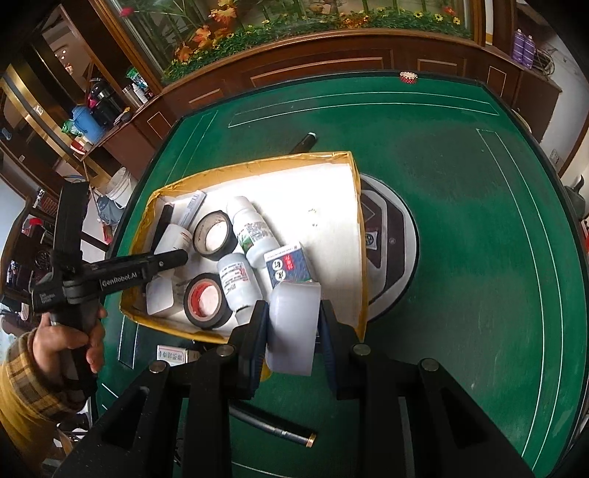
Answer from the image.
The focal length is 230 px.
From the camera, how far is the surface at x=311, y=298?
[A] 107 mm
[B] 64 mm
A
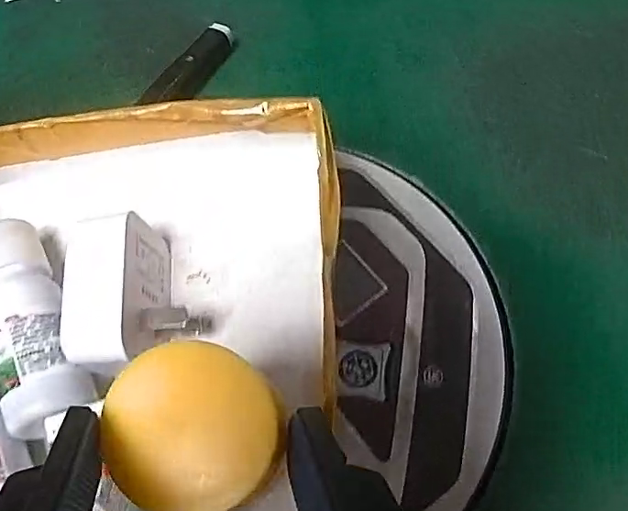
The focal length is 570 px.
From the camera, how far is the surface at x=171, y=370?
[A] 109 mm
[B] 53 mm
A
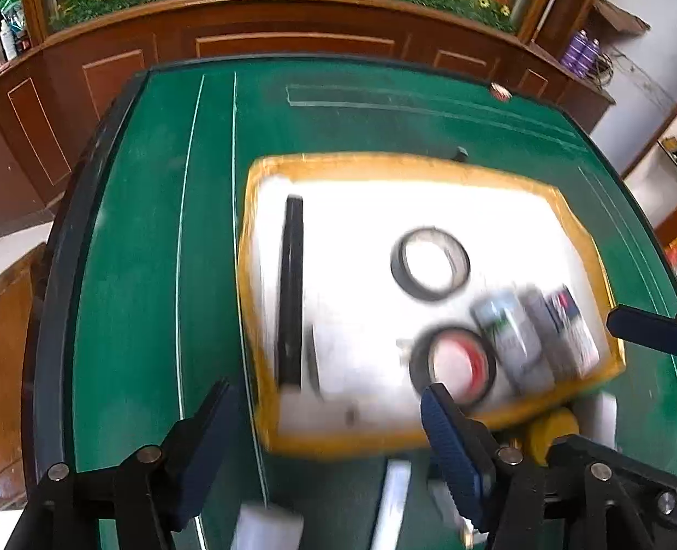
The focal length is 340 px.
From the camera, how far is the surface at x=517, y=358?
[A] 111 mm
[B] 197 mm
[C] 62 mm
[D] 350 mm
B
